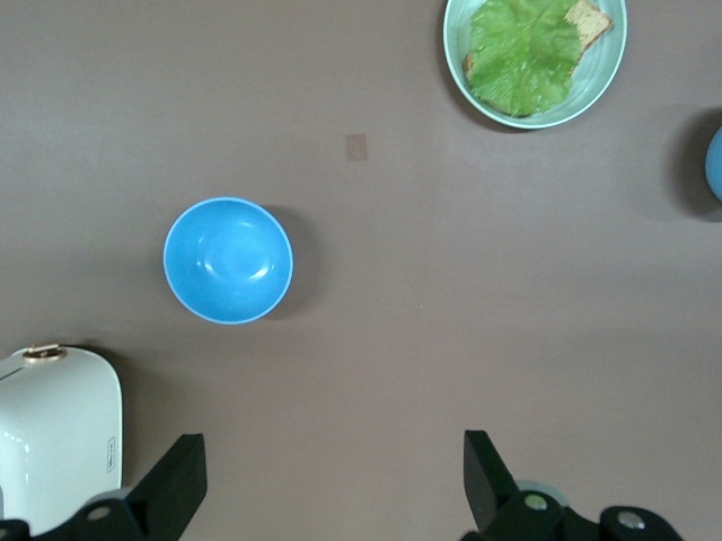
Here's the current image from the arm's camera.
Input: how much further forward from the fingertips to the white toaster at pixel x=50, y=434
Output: 22.9 cm.
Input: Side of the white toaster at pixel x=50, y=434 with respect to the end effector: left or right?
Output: Left.
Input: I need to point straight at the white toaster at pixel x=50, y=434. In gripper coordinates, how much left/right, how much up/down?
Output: Left 28.2 cm and down 10.6 cm.
